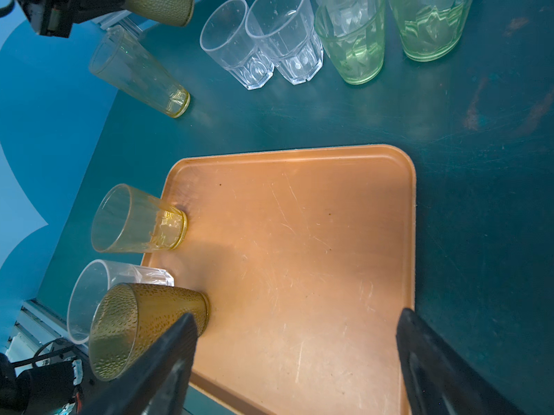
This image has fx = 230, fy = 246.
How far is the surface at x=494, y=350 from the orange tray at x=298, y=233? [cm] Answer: The distance is about 18.4 cm.
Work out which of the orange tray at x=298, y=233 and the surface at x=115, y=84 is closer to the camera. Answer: The orange tray at x=298, y=233 is closest.
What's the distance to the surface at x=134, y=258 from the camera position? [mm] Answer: Around 423 mm.
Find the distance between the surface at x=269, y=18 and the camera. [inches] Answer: About 12.1 in from the camera.
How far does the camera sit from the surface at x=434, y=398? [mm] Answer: 76 mm.
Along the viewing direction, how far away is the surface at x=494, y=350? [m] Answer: Somewhere near 0.173 m.
